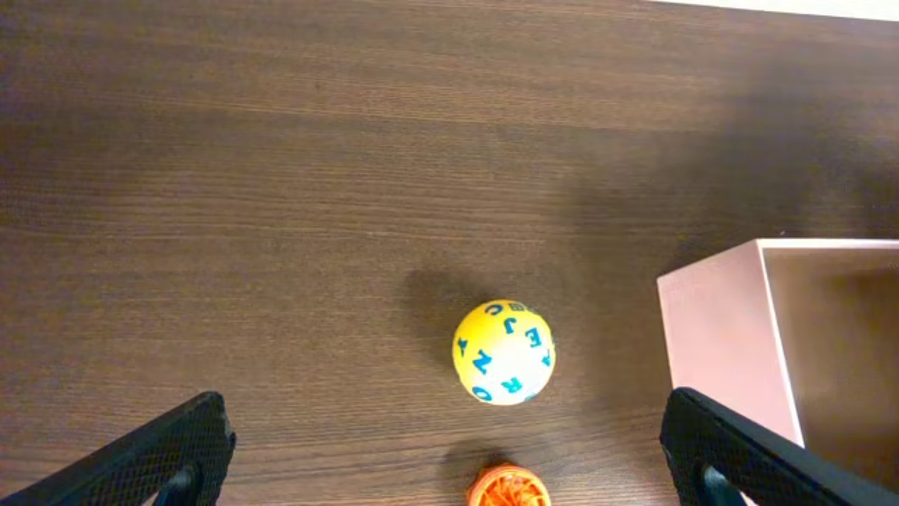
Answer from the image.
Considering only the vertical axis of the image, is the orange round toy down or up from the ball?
down

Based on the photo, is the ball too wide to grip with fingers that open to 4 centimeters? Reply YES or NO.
YES

